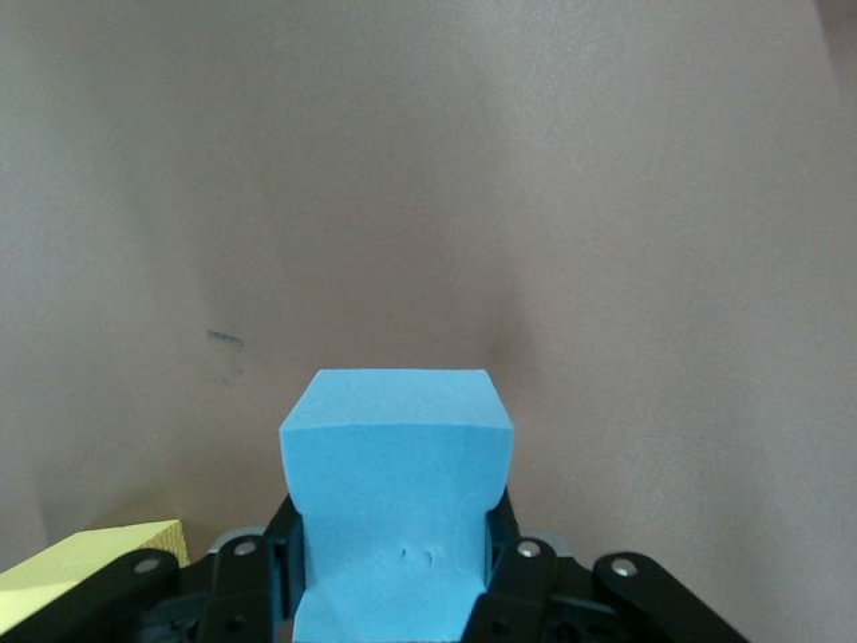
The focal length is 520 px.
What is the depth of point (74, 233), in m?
0.265
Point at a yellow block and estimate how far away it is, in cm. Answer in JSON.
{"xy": [55, 569], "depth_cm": 22.4}
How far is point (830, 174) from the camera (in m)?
0.200
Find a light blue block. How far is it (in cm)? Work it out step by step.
Position in the image: (397, 456)
Edge pixels: (296, 506), (494, 506)
Apparent size = 494 - 296 = 198 px
True size ~ 5.1 cm
Distance = focal length * true size / apparent size = 520 * 5.1 / 198 = 13.4 cm
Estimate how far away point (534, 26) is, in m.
0.218
